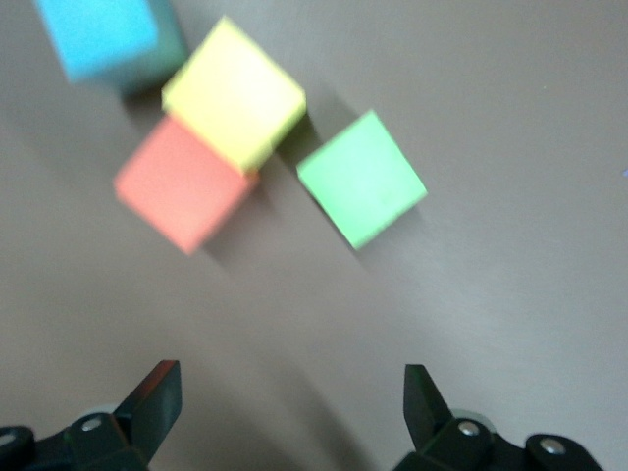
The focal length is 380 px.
With respect to the fingers, the green foam cube is located on the right.
Along where the gripper points, the separation between its tips and the pink block is 8cm.
To center the pink block on the tool axis, the gripper moves 8cm to the left and 9cm up.
The fingertips would draw level with the green foam cube after a forward move of 8cm.
